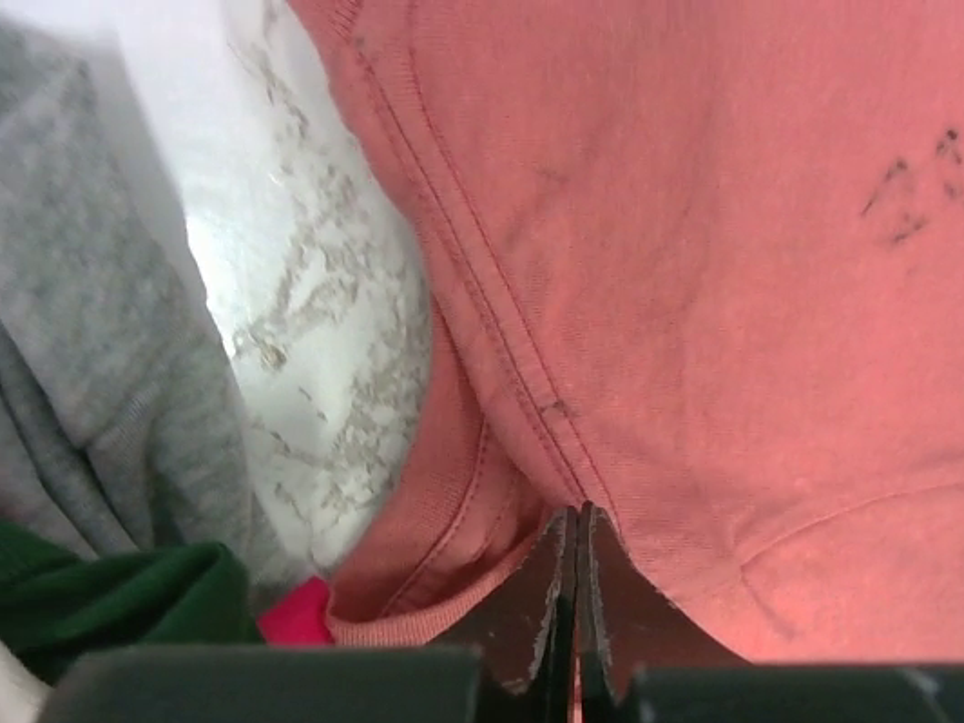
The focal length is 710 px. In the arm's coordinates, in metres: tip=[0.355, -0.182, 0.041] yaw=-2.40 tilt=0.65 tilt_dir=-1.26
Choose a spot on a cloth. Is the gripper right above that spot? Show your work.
Cloth: at (794, 272)
Going straight down, the gripper lands at: (558, 502)
Offset right in the image: about 0.062 m
Offset up in the image: about 0.049 m
Image right, in the arm's axes = (cos(yaw), sin(yaw)) = (cos(-2.40), sin(-2.40)) = (-0.737, -0.675)
Image up, in the arm's axes = (-sin(yaw), cos(yaw)) = (0.675, -0.737)
Move = offset right * image right + offset up * image up = 0.062 * (-0.737, -0.675) + 0.049 * (0.675, -0.737) = (-0.013, -0.078) m
New position = tip + move = (0.355, -0.182) + (-0.013, -0.078) = (0.342, -0.260) m
Length of the move = sqrt((-0.013)^2 + (-0.078)^2) = 0.079 m
Lined up (within 0.02 m)? 0.079 >= 0.02, so no
